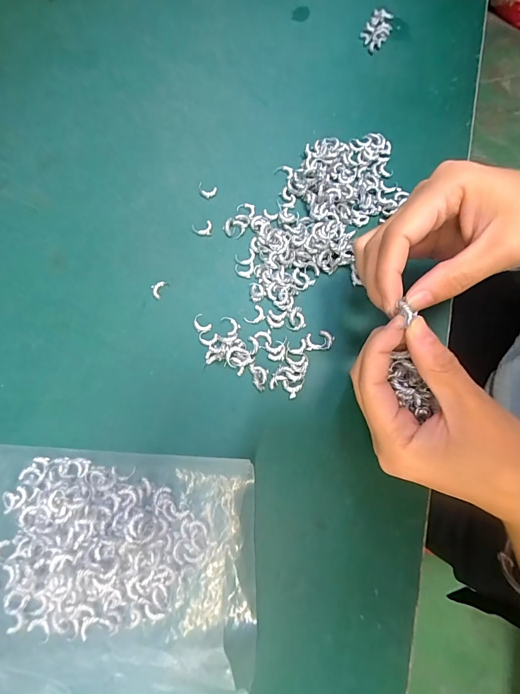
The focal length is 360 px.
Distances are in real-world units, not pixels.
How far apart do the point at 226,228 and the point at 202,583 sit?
0.839 ft

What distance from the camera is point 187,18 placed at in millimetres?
367

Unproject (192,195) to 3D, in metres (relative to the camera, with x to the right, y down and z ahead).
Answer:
(-0.057, -0.129, 0.304)

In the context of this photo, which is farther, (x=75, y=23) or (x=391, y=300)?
(x=75, y=23)

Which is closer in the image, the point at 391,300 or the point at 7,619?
the point at 391,300

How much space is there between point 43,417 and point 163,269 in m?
0.139

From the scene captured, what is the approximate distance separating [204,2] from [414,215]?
368 mm

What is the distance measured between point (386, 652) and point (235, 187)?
0.347 metres

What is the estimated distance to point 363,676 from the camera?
213 mm

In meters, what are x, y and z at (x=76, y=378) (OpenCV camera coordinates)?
(-0.134, 0.023, 0.262)

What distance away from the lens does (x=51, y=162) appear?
314 mm

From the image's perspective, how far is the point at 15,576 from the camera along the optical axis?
22.3 centimetres

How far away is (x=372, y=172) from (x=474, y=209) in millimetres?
150

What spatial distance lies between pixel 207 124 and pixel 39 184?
0.515ft

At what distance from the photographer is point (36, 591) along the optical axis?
21.9cm

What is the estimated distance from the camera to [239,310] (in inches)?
10.82

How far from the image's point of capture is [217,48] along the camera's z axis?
0.355 m

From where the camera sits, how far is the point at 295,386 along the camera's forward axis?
258 mm

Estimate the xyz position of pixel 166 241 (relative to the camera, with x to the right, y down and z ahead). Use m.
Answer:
(-0.077, -0.086, 0.293)

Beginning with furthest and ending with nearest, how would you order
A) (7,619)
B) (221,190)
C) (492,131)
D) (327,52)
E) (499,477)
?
(492,131), (327,52), (221,190), (7,619), (499,477)

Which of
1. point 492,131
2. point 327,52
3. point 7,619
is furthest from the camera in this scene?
point 492,131

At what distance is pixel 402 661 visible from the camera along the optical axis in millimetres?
215
